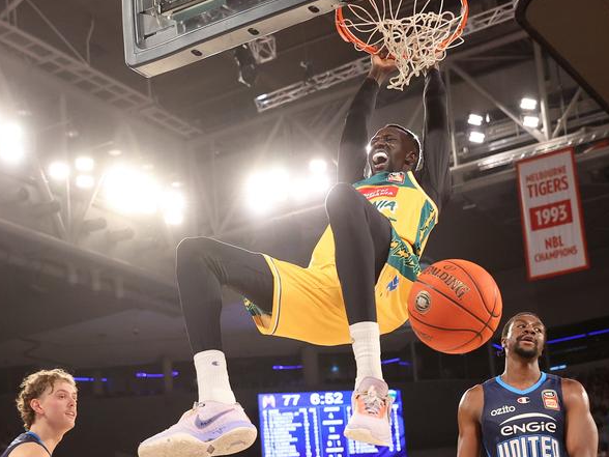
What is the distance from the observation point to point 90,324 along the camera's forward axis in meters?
17.7

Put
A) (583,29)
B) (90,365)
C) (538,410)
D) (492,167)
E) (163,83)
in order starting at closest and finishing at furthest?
(538,410) < (583,29) < (492,167) < (163,83) < (90,365)

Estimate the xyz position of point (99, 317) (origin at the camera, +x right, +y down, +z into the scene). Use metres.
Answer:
(-3.54, 1.54, 17.06)

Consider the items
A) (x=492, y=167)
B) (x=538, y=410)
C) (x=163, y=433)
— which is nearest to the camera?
(x=163, y=433)

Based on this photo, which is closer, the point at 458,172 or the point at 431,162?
the point at 431,162

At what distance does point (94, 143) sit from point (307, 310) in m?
10.6

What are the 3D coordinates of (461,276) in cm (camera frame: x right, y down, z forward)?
(67, 20, 425)

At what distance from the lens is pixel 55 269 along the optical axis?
13.2 meters

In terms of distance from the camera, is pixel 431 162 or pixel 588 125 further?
pixel 588 125

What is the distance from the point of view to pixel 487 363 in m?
20.1

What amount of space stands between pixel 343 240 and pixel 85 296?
12.5m

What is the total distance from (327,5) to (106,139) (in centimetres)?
1099

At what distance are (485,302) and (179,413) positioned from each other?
576 inches

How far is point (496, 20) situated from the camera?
11.5m

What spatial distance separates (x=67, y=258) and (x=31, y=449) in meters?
8.51

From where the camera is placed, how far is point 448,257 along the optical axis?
1757 centimetres

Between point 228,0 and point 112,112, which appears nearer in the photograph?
point 228,0

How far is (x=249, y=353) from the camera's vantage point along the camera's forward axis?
814 inches

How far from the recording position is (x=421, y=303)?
4220 millimetres

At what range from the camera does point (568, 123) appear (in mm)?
12434

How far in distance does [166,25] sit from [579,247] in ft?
26.1

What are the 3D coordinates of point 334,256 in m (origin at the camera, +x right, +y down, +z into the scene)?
(0.13, 0.12, 4.31)

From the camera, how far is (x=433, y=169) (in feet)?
15.3
